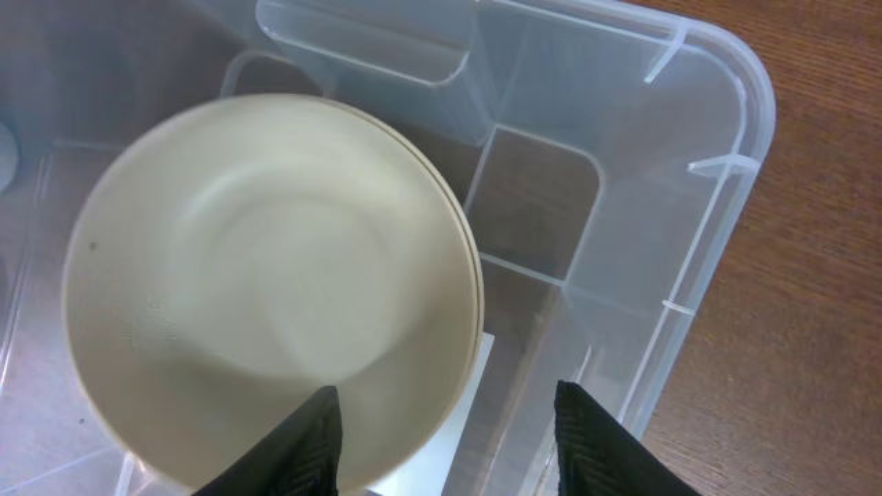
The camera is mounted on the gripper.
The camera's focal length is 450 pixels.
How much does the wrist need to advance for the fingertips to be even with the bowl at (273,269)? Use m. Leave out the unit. 0.166
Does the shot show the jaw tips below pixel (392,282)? yes
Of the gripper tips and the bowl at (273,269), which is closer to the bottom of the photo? the gripper tips
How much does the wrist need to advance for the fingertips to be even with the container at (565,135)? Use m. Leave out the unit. 0.186
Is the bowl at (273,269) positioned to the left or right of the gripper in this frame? left
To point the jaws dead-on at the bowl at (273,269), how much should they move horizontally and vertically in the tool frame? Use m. left by 0.099, down by 0.053
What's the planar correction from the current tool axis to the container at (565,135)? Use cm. right by 7.2, up by 2.3
